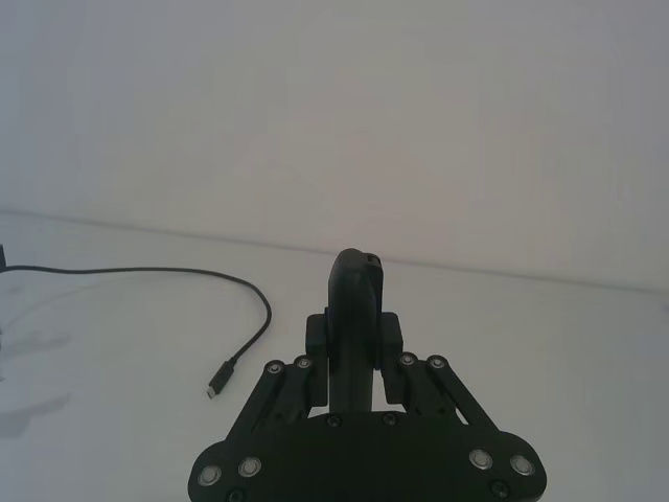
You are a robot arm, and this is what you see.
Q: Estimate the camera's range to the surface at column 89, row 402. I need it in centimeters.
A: That's 32.8 cm.
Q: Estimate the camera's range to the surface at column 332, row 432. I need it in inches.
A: The surface at column 332, row 432 sits about 4.3 in away.
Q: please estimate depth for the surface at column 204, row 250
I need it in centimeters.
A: Looks like 54.1 cm.
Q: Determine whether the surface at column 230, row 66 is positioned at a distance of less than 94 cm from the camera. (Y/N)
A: Y.
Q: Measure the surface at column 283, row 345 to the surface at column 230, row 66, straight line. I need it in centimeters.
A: About 32.6 cm, straight-line.
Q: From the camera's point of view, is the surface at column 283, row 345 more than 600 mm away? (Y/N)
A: N.
